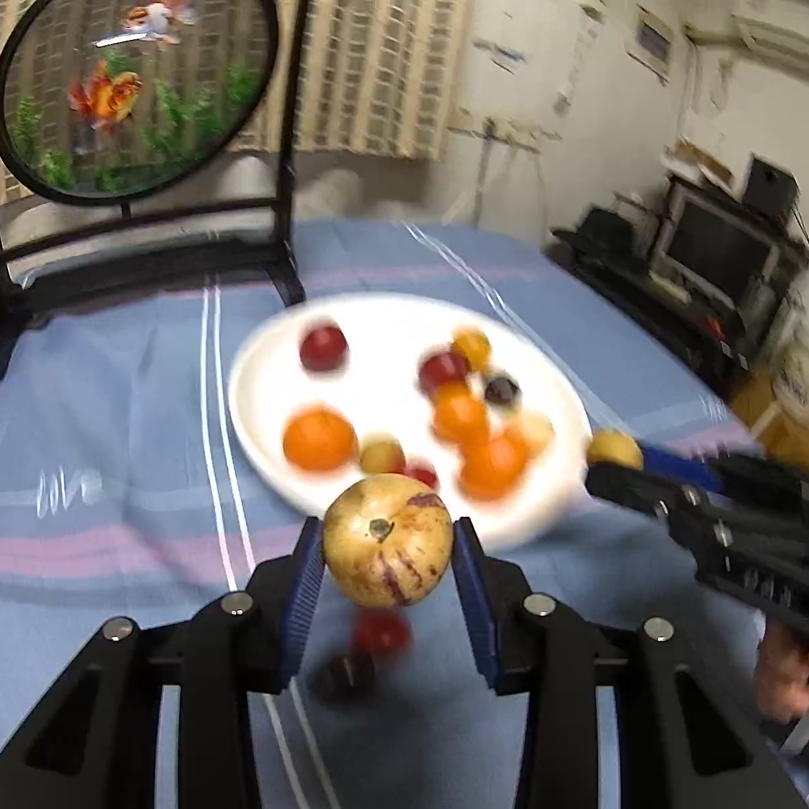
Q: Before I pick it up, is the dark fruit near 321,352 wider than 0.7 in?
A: yes
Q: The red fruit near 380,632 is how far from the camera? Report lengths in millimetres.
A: roughly 162 mm
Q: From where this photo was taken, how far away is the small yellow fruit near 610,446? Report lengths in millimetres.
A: roughly 158 mm
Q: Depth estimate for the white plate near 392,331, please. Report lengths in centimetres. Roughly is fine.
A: roughly 36 cm
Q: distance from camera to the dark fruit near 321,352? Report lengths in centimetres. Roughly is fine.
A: roughly 30 cm
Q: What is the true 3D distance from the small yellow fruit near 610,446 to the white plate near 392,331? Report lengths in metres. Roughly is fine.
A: roughly 0.24 m
